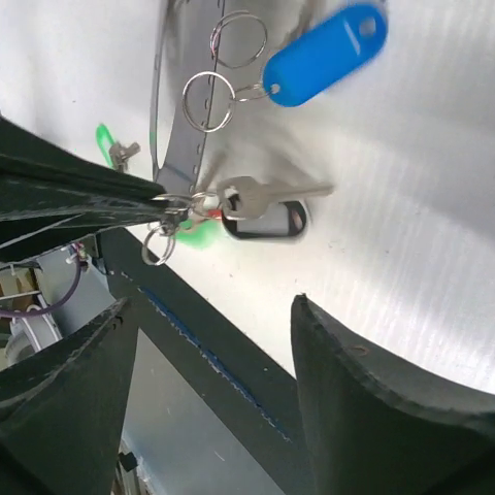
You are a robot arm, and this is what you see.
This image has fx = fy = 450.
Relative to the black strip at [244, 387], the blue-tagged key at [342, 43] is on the right in the image.
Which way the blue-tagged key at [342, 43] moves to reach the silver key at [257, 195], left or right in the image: left.
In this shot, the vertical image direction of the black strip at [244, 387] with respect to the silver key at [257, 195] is down.
